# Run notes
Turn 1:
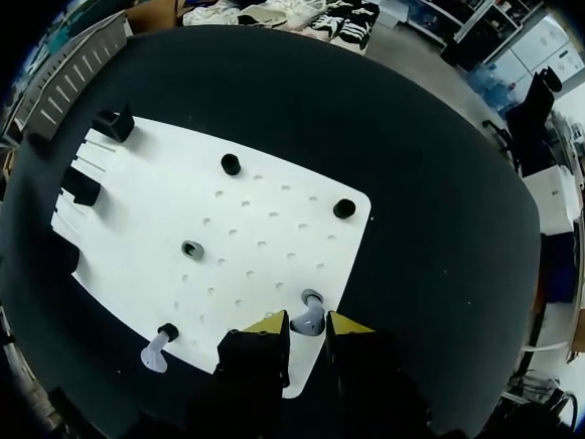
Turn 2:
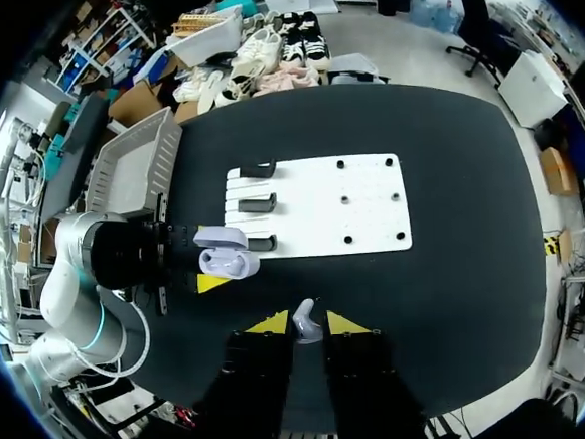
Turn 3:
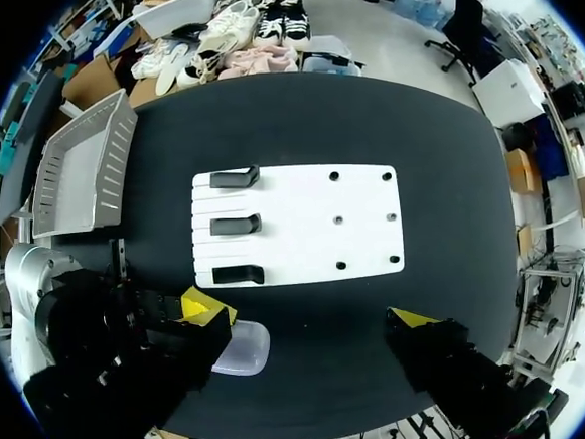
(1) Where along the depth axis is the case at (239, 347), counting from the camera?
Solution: Roughly 10.8 cm.
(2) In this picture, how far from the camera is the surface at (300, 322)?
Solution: Roughly 27.3 cm.
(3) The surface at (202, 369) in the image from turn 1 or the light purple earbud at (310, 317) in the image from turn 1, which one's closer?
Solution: The light purple earbud at (310, 317) in the image from turn 1.
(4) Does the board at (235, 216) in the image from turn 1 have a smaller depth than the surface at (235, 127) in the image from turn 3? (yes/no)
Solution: Yes.
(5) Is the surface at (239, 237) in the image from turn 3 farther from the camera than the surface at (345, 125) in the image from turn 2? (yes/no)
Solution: No.
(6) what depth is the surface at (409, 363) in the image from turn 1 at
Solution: Roughly 12.9 cm.
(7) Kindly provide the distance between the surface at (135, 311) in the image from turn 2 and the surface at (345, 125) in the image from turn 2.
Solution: Roughly 61.6 cm.
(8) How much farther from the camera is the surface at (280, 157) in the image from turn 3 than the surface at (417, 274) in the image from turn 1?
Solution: 15.2 cm.
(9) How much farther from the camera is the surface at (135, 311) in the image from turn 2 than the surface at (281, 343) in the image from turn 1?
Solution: 29.6 cm.
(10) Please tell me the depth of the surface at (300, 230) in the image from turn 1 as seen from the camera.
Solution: Roughly 13.6 cm.
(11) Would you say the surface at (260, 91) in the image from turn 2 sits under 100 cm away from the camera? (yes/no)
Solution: Yes.
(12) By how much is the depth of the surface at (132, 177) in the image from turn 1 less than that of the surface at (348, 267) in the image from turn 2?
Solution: 17.1 cm.
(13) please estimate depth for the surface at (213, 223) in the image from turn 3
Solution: Roughly 25.1 cm.
